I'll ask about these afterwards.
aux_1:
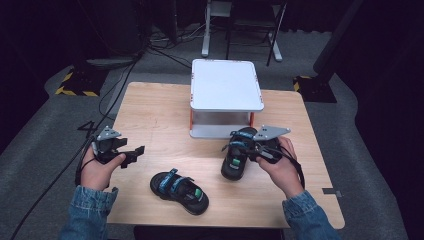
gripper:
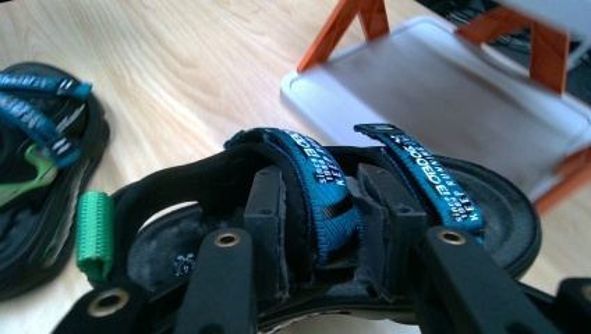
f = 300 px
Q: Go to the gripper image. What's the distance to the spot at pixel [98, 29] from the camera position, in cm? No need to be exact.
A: 35
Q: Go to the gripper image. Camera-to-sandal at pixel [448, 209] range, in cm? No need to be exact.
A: 9
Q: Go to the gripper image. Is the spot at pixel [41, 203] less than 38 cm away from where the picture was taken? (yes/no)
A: yes
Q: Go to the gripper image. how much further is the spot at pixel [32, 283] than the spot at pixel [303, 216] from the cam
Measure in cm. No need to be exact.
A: 9
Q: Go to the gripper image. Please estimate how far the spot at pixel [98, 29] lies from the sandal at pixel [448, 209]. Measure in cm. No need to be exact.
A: 41
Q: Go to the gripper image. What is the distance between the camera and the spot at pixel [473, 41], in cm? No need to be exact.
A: 38
